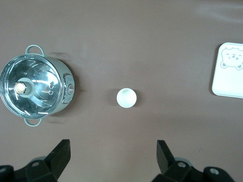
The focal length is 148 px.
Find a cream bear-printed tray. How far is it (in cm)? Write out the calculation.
Location: (228, 81)
Edges: (227, 42), (227, 96)
Size in pixels = 96 - 42 = 54 px
Actual size ≈ 22.4 cm
Distance = focal length × actual size / size in pixels = 148 × 22.4 / 54 = 61.4 cm
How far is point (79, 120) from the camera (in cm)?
67.8
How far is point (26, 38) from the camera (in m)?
0.655
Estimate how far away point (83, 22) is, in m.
0.634
